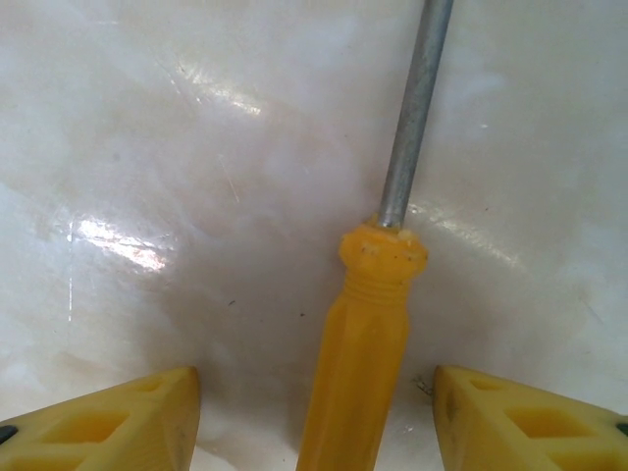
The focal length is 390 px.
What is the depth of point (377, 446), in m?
0.083
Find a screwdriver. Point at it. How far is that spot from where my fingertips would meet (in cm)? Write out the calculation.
Where the fingertips would meet: at (316, 385), depth ≈ 9.3 cm
Screwdriver: at (365, 334), depth ≈ 7.6 cm
Ahead = object depth - fingertip depth = 7.6 - 9.3 = -1.7 cm
Right of the fingertips ≈ 0.9 cm
Down from the fingertips ≈ -1.7 cm
Straight-line distance = √(ahead² + right² + down²) = √((-1.7)² + 0.9² + (-1.7)²) = 2.6 cm
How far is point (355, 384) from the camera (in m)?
0.077
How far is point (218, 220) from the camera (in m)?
0.085
